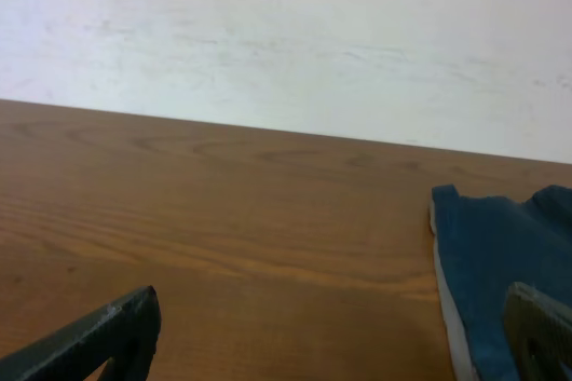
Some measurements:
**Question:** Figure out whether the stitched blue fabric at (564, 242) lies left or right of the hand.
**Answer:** right

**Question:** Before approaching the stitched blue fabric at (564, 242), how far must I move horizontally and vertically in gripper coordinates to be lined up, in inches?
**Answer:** right 10, down 5

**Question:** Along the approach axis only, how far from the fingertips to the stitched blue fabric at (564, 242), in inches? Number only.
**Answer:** 9

